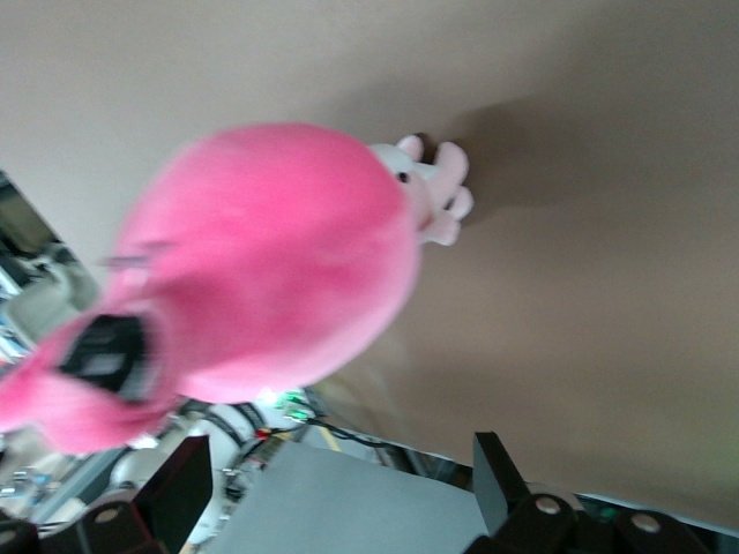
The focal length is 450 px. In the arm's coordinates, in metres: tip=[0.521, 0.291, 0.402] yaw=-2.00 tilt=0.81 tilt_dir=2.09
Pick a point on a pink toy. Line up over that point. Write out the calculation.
Pink toy: pixel (268, 254)
Where the gripper would land: (577, 95)
Error right in the image ≈ -0.093 m
Error up in the image ≈ 0.001 m
Image right, in the arm's axes = (cos(yaw), sin(yaw)) = (cos(-2.00), sin(-2.00)) = (-0.416, -0.909)
Image up, in the arm's axes = (-sin(yaw), cos(yaw)) = (0.909, -0.416)
Move = error right * image right + error up * image up = -0.093 * (-0.416, -0.909) + 0.001 * (0.909, -0.416) = (0.040, 0.084) m
New position = tip + move = (0.521, 0.291) + (0.040, 0.084) = (0.561, 0.375) m
Distance to move = sqrt(0.040^2 + 0.084^2) = 0.093 m
Lined up before the move (within 0.02 m)? 0.093 >= 0.02, so no
